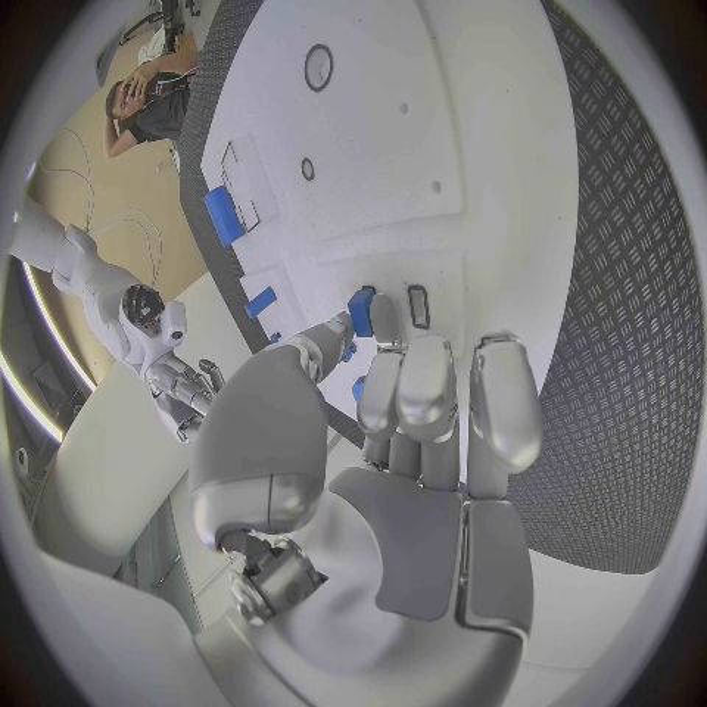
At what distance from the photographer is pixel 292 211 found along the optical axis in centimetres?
13.8

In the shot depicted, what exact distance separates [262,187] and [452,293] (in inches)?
6.41

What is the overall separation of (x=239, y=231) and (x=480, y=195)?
0.25 m

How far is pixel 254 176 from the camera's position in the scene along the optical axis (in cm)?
12.9

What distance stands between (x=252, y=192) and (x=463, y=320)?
17.7 centimetres

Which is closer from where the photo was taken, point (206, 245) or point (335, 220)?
point (335, 220)

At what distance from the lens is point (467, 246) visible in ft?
0.26

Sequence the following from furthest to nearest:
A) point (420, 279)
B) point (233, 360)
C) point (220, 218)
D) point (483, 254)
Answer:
point (233, 360), point (220, 218), point (420, 279), point (483, 254)

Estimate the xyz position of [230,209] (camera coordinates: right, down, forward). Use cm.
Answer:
(-14.6, -13.8, 18.1)

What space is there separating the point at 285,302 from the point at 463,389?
19.2 centimetres

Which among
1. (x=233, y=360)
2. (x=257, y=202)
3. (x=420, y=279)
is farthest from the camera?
(x=233, y=360)

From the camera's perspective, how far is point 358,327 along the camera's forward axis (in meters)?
0.13

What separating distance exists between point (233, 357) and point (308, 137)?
166.6 centimetres

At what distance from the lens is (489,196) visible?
6.1 cm

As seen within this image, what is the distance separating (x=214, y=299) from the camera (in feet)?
4.02

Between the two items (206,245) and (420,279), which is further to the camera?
(206,245)

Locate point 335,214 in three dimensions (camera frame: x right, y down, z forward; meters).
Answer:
(-0.013, -0.071, 0.111)

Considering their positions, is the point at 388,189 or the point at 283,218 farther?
the point at 283,218

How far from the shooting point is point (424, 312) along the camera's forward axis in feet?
0.36

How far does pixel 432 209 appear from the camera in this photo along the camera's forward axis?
76 mm

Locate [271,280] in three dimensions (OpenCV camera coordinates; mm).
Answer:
(-97, -71, 211)

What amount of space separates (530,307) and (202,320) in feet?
5.38

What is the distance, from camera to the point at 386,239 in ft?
0.35
